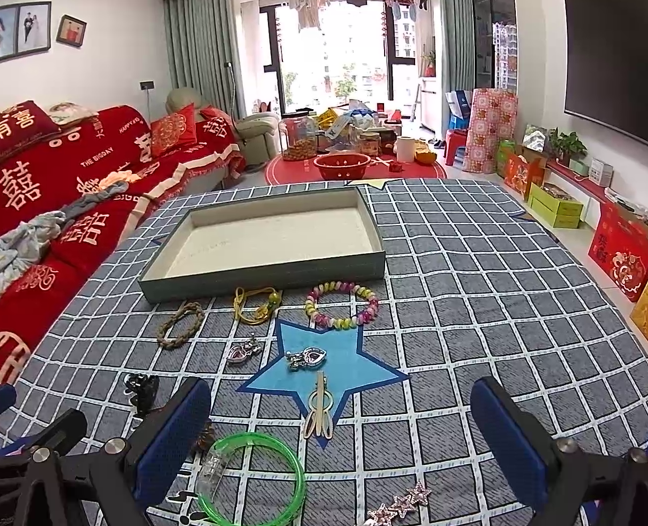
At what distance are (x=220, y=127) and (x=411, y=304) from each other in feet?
7.53

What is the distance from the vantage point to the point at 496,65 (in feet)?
7.12

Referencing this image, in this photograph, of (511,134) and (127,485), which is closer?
(127,485)

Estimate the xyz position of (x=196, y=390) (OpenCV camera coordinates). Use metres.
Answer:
(-0.042, 0.041, 0.088)

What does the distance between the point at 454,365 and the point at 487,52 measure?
3.48 metres

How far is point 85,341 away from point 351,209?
1.435 ft

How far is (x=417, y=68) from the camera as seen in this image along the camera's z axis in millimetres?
3925

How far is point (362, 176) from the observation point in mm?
951

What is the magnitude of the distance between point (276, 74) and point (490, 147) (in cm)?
346.7

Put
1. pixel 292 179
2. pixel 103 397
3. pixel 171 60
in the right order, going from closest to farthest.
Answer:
pixel 103 397
pixel 292 179
pixel 171 60

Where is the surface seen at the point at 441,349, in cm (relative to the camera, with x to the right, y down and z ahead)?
(10.1, 7.3, 24.5)

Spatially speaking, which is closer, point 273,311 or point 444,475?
point 444,475

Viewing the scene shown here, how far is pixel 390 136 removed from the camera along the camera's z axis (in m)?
1.32

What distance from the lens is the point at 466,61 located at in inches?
102.85

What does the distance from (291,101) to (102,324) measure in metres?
4.86

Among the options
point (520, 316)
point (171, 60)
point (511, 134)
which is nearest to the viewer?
point (520, 316)

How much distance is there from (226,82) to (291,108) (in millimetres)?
1694

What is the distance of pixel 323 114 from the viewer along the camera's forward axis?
1632mm

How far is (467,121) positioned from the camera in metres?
2.68

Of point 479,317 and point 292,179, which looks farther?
point 292,179

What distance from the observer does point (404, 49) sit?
3848 mm

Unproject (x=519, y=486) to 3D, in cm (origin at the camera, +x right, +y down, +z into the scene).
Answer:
(5.2, 5.8, 5.3)

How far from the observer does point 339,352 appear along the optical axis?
256mm
